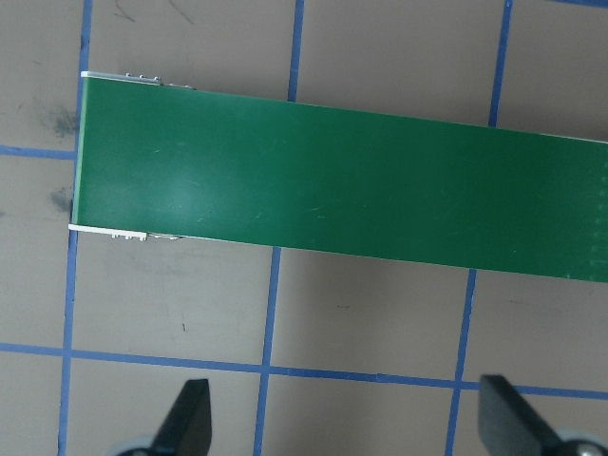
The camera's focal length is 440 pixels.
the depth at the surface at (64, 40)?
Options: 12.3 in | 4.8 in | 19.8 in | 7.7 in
19.8 in
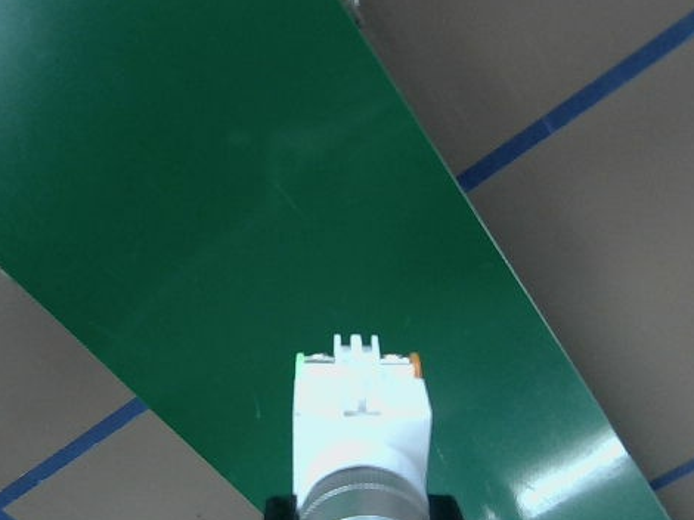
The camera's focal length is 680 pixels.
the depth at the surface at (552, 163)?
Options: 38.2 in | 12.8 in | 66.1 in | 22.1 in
12.8 in
